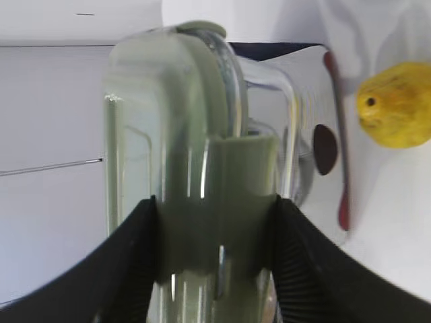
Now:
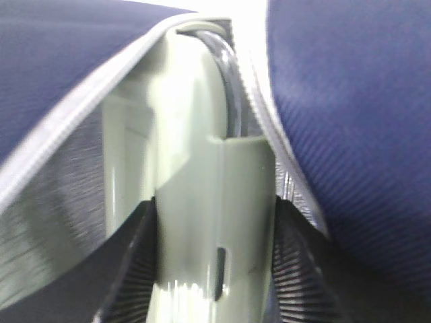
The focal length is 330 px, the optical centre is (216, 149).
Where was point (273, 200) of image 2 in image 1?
on the gripper
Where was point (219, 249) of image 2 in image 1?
moved
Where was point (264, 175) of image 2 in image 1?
moved
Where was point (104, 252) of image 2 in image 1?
on the gripper
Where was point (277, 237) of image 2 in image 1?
on the gripper
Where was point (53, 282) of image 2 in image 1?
on the gripper
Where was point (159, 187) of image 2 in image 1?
moved
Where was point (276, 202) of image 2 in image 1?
on the gripper
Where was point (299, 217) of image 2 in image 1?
on the gripper
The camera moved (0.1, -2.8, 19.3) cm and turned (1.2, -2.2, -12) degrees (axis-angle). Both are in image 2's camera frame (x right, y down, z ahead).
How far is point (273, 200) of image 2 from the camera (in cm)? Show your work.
Match in image 1: it moves with the camera, so can't triangulate
Depth ≈ 10.7 cm
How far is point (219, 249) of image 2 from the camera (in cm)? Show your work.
Match in image 1: it moved, so can't triangulate
Depth ≈ 9.4 cm
